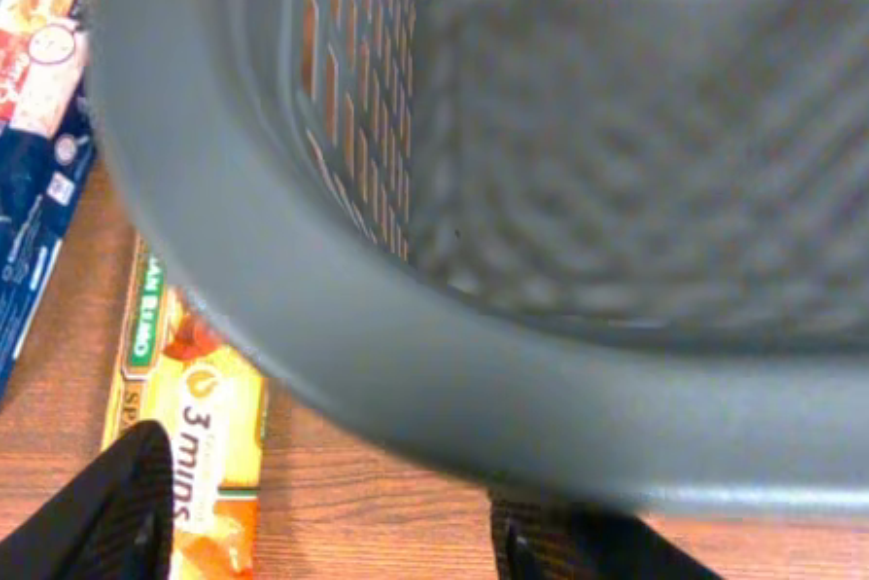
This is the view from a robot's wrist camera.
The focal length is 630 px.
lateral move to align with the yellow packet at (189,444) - Left: 0.08 metres
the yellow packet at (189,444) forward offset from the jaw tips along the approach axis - 0.15 metres
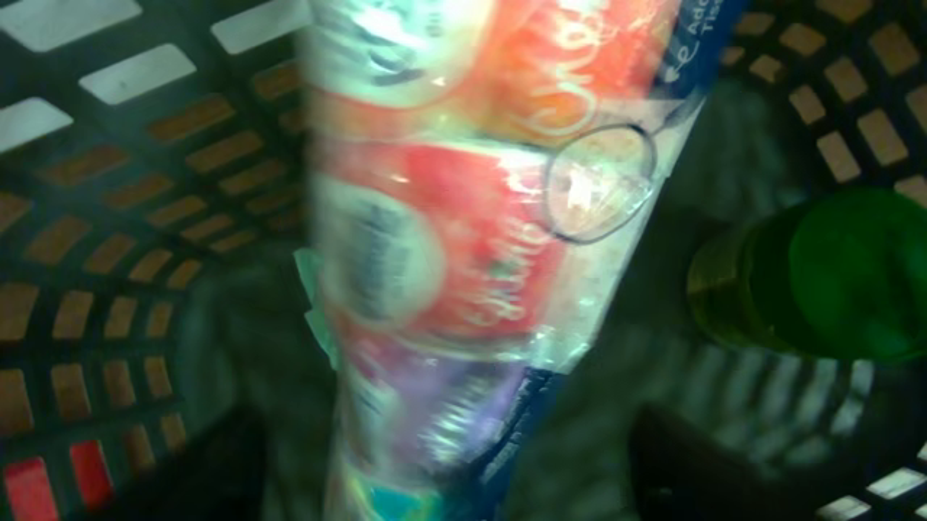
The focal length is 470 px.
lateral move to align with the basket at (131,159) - Left: 0.11 metres
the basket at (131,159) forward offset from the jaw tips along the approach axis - 0.08 metres
